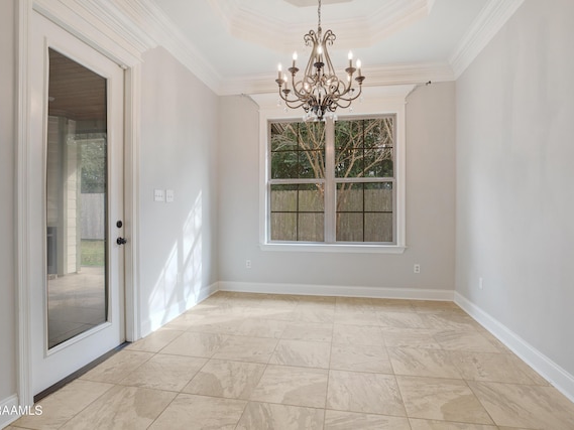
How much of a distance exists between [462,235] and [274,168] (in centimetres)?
253

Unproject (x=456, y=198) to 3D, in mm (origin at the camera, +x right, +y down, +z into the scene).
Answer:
(2114, -203, 4327)

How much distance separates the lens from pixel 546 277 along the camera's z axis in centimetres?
243

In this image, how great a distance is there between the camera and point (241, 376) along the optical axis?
7.71 feet

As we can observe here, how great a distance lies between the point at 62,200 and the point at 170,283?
152cm

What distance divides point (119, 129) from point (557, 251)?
3.37m

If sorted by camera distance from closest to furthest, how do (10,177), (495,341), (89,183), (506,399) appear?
(10,177), (506,399), (89,183), (495,341)

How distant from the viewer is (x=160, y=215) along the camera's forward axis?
3.30 m

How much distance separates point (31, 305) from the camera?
6.46ft

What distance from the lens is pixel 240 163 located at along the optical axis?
476 centimetres

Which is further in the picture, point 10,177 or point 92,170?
point 92,170

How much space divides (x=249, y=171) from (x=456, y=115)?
273 centimetres

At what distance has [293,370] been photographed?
245 cm

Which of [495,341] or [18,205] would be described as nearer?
[18,205]

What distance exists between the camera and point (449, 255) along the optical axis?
4.36 metres

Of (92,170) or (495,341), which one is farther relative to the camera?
(495,341)

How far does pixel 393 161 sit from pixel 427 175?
45 cm

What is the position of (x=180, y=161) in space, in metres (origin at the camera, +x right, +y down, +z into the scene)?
(-1.17, -0.59, 3.68)

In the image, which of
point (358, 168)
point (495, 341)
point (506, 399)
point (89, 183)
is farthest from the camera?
point (358, 168)

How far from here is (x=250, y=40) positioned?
368 cm

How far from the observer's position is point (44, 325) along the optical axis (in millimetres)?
2092

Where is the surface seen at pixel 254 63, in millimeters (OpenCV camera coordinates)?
(-405, -1883, 4215)

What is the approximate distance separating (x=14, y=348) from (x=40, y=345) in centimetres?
26
